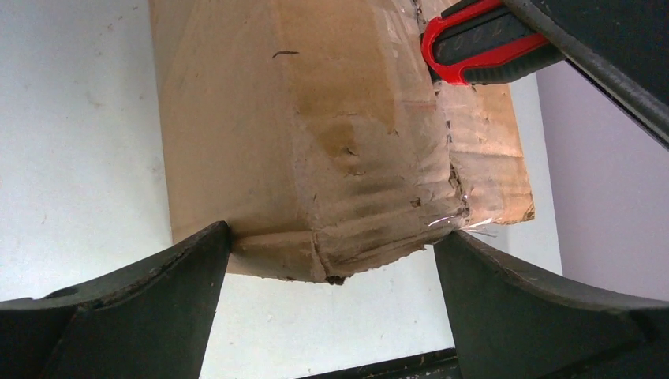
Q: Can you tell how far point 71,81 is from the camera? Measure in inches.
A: Approximately 9.1 inches.
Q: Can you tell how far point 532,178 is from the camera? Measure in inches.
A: Approximately 24.8 inches.
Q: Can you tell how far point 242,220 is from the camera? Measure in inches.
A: Approximately 5.1 inches.
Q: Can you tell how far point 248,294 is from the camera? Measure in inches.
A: Approximately 11.1 inches.
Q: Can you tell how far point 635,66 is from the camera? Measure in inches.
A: Approximately 3.3 inches.
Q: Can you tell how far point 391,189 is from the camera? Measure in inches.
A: Approximately 4.2 inches.
